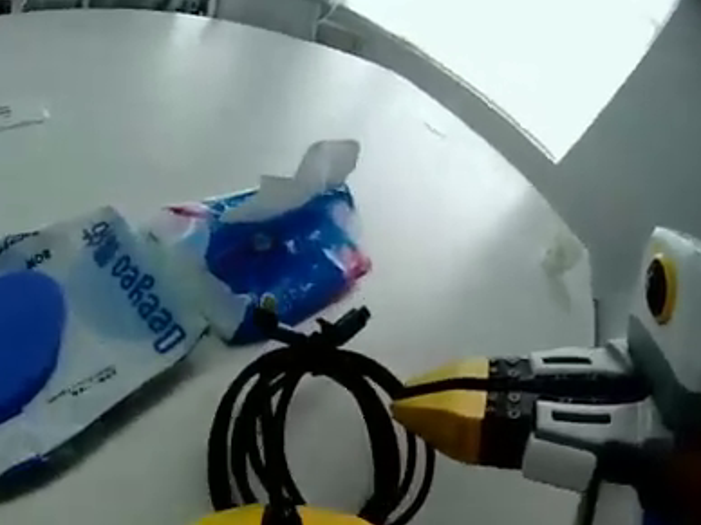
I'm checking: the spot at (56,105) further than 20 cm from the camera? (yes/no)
yes
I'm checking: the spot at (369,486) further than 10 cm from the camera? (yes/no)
yes
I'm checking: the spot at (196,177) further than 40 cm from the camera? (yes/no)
no
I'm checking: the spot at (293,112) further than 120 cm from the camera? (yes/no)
no
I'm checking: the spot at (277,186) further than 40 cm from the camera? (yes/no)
no
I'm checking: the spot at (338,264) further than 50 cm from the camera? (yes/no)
no
